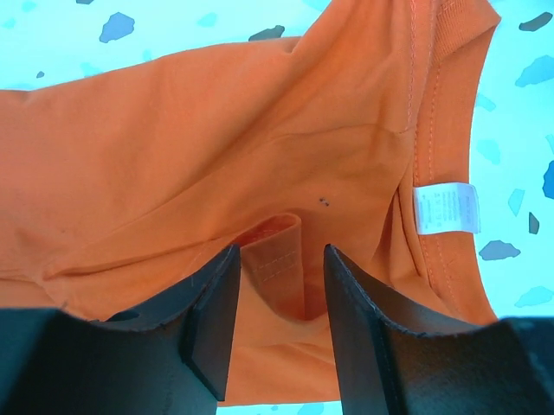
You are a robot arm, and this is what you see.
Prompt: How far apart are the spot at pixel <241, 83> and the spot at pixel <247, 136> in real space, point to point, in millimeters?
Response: Roughly 25 mm in a straight line.

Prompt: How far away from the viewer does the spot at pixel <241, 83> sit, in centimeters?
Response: Looks like 14.8 cm.

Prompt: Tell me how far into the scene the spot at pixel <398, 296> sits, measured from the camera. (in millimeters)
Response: Depth: 90 mm.

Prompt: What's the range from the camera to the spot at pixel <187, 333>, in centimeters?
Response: It's about 7.1 cm away.

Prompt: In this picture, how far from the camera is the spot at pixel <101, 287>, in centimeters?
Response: It's 18.6 cm away.

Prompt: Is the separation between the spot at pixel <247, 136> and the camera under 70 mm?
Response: No

